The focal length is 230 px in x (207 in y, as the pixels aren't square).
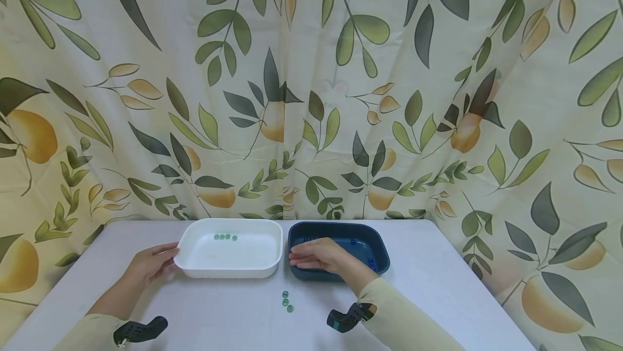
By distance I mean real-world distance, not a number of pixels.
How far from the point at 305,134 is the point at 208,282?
444 millimetres

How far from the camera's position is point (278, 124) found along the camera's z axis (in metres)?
0.566

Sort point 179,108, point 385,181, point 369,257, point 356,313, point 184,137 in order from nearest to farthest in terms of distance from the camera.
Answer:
1. point 356,313
2. point 179,108
3. point 184,137
4. point 369,257
5. point 385,181

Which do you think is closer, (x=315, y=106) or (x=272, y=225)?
(x=315, y=106)

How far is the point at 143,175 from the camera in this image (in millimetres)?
562

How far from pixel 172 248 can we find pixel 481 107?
819mm

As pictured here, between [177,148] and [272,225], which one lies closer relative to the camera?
[177,148]

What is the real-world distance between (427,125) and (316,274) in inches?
18.80

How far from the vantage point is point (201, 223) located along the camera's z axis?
0.626 metres

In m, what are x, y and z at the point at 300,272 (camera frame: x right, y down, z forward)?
(-0.002, 0.259, 0.564)

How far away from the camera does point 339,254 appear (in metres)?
0.435

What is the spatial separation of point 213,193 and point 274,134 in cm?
24.6

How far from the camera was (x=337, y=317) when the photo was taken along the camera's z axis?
37.5 centimetres

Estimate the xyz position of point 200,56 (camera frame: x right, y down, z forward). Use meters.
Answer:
(-0.182, -0.238, 0.420)

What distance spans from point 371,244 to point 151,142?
0.623 m

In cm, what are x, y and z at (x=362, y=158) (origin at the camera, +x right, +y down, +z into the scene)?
(15.5, -4.8, 59.2)

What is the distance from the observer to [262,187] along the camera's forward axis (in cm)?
65.0

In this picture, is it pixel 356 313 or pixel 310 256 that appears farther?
pixel 310 256

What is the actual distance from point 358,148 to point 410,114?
0.150 m

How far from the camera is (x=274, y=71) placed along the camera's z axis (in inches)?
19.00

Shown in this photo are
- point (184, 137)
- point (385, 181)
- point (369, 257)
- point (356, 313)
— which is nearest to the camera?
point (356, 313)

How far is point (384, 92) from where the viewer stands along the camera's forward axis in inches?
19.38

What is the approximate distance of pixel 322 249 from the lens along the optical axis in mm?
462
